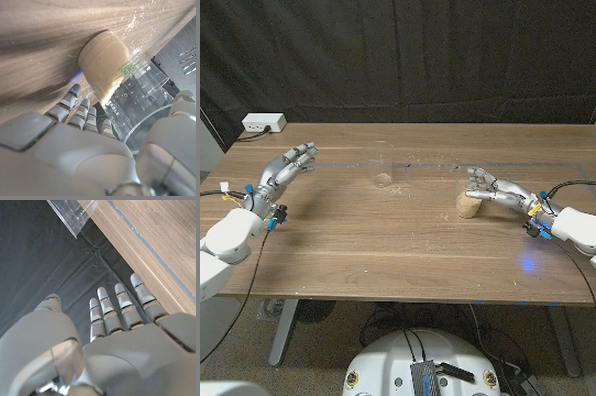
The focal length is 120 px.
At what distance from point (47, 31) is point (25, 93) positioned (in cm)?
7.5

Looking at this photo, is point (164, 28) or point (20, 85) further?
point (164, 28)

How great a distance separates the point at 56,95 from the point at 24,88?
3.02 inches

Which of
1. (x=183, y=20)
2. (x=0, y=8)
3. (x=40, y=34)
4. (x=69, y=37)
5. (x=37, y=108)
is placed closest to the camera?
(x=0, y=8)

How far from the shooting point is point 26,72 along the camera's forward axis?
11.9 cm

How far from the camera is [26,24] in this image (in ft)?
0.275

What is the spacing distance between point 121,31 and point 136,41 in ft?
0.391

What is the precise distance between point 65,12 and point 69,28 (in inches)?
0.60

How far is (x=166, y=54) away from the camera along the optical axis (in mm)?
1917

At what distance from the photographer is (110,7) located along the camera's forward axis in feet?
0.414

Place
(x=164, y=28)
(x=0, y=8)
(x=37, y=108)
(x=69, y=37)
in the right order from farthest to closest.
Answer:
1. (x=164, y=28)
2. (x=37, y=108)
3. (x=69, y=37)
4. (x=0, y=8)

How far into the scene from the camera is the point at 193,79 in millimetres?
1797

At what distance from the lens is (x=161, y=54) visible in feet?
6.469

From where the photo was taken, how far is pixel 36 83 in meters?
0.143

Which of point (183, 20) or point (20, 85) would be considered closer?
point (20, 85)

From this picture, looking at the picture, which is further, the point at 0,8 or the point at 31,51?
the point at 31,51

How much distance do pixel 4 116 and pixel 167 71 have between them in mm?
2320

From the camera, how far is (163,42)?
668mm

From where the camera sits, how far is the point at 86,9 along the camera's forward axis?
108 millimetres

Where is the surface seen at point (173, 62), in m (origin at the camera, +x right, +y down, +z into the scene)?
(1.239, -0.539, 1.897)

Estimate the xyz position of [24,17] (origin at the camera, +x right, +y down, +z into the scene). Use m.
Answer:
(-0.044, -0.046, 0.080)

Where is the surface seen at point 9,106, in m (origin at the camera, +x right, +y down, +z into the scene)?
(-0.098, 0.009, 0.144)

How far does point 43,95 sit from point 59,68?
0.166 ft
